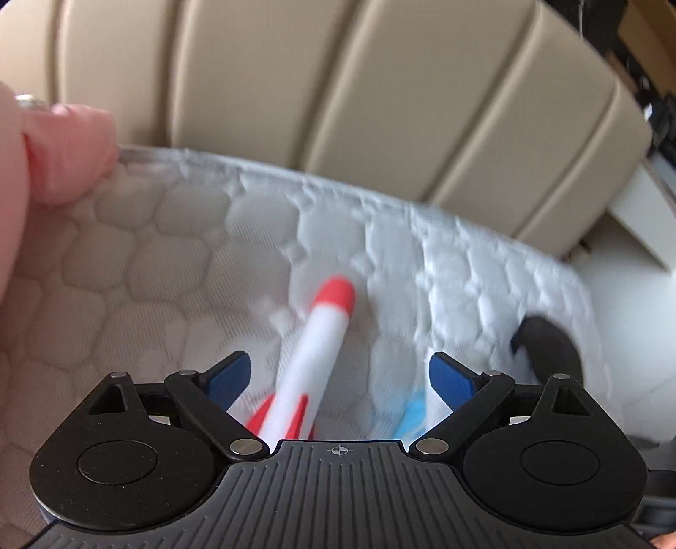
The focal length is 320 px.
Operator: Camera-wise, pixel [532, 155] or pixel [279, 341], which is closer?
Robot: Pretty sure it's pixel [279, 341].
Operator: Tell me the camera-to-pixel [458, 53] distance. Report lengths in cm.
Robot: 25.4 cm from the camera.
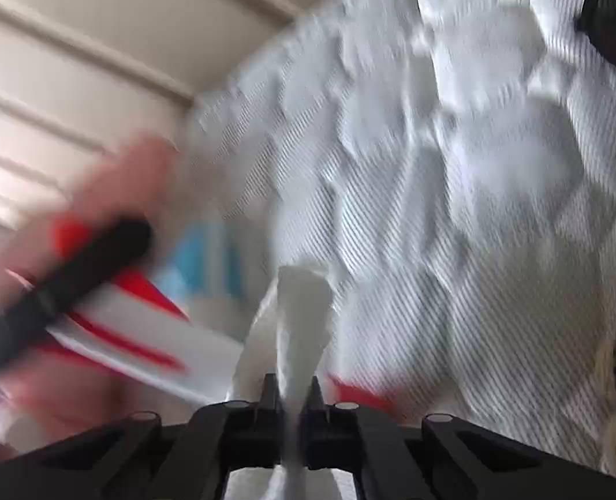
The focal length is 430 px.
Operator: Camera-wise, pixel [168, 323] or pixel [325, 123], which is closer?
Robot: Pretty sure it's pixel [168, 323].
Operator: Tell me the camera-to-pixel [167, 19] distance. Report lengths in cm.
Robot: 38.6 cm from the camera.
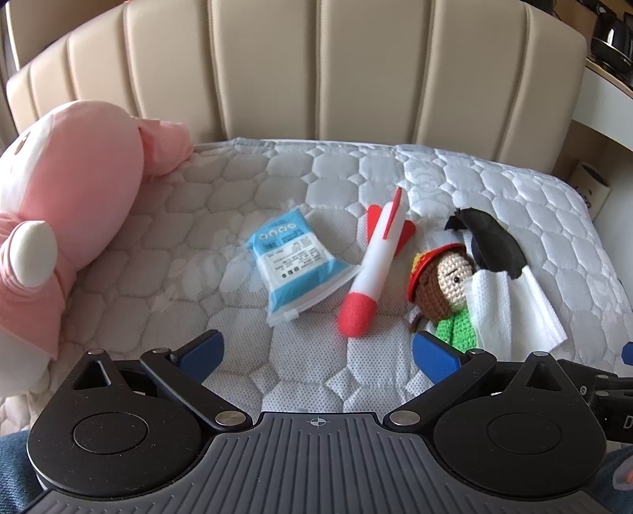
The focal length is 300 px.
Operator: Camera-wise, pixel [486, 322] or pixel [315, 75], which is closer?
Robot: Pretty sure it's pixel [486, 322].
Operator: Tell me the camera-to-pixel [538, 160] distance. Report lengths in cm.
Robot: 47.6 cm from the camera.
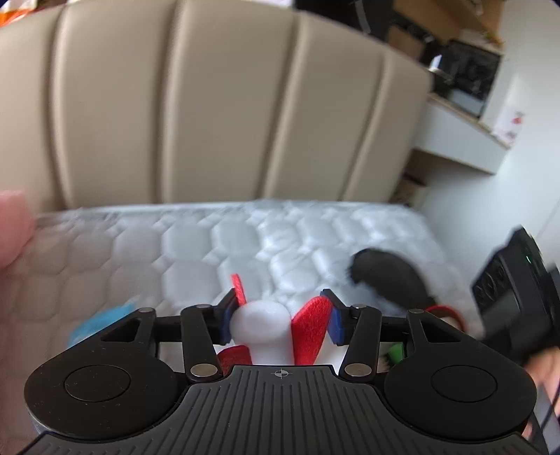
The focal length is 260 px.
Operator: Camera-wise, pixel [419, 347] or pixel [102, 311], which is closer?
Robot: Pretty sure it's pixel [419, 347].
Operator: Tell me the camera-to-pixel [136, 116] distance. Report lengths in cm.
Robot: 31.1 cm from the camera.
